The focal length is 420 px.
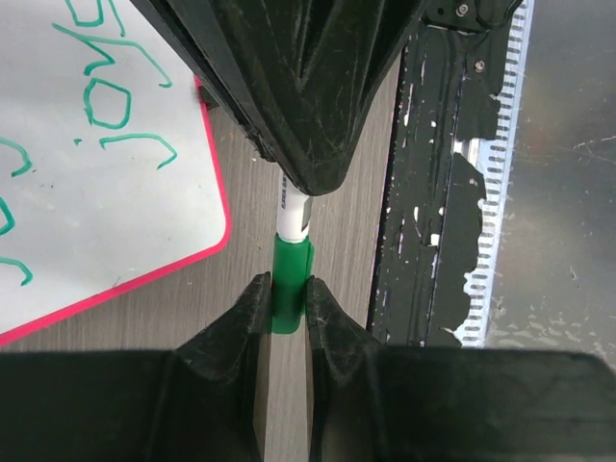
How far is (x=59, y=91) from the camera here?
0.24 metres

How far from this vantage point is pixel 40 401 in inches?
1.24

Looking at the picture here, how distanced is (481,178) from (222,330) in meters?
0.40

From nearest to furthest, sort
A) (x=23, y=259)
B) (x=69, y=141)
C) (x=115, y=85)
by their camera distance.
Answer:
(x=23, y=259) → (x=69, y=141) → (x=115, y=85)

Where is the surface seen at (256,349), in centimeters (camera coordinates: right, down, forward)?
(-1.1, 2.5, 8.6)

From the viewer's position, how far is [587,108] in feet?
1.47

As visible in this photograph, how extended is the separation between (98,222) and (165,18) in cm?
21.0

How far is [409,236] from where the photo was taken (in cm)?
41.8

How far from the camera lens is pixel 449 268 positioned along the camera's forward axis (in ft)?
1.41

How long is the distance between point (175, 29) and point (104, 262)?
0.21m

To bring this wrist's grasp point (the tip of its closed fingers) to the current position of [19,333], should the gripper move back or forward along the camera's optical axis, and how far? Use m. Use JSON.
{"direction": "forward", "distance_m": 0.064}

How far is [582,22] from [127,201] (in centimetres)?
47.7

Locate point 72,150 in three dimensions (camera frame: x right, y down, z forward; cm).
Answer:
(-14.2, -4.9, 24.5)

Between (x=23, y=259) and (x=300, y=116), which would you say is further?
(x=23, y=259)

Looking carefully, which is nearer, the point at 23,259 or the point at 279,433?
the point at 23,259

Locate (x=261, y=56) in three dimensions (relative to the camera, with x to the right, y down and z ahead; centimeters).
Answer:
(-0.8, -2.9, 7.0)

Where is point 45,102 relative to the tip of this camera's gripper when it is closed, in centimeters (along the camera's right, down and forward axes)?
(-14.3, -9.3, 8.4)

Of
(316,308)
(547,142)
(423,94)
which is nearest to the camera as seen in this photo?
(316,308)

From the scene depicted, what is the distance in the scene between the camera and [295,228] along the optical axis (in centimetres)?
12.2

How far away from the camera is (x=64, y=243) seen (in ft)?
0.78

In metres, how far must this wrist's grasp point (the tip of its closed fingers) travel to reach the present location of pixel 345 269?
0.26

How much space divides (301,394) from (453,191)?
253 mm

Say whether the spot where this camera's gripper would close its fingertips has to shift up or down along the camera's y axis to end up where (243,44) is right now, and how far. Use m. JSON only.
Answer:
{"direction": "up", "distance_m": 0.048}

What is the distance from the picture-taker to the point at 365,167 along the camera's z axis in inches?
15.86

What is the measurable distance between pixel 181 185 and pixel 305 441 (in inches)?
11.15

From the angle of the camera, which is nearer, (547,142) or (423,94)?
(423,94)

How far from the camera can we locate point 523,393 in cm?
3.3
